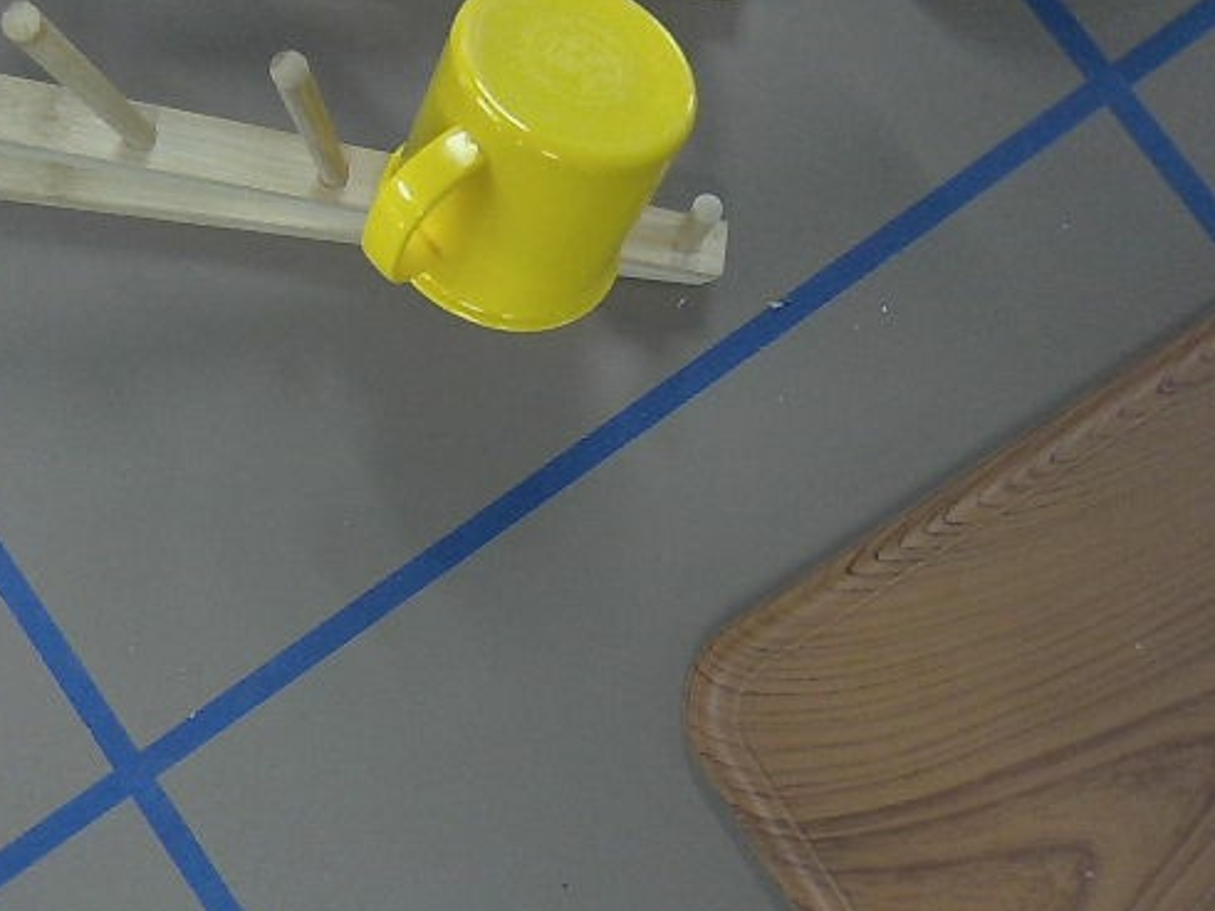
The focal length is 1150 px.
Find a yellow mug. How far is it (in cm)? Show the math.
Location: (555, 120)
Endpoints: (427, 98), (644, 206)
Span in pixels = √((644 − 427)² + (206 − 98)²) = 242 px
True span ≈ 6.2 cm
Depth = focal length × true span / span in pixels = 1150 × 6.2 / 242 = 29.5 cm
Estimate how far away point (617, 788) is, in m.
0.374
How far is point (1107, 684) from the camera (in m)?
0.363
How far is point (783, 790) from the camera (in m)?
0.364
